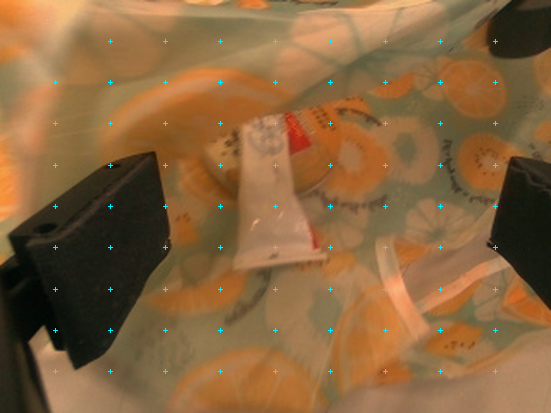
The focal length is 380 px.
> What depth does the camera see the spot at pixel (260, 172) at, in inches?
approx. 6.0 inches
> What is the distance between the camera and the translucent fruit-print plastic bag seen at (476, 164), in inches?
approx. 8.6 inches
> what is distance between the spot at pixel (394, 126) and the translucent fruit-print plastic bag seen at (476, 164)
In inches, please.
approx. 2.2 inches
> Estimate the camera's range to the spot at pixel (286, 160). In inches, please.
approx. 6.2 inches
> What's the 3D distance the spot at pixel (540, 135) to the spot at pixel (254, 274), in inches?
approx. 8.2 inches
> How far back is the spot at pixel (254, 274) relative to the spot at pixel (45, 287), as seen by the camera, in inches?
approx. 2.9 inches
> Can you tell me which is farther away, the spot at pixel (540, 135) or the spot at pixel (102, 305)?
the spot at pixel (540, 135)
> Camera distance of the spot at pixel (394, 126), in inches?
approx. 8.7 inches
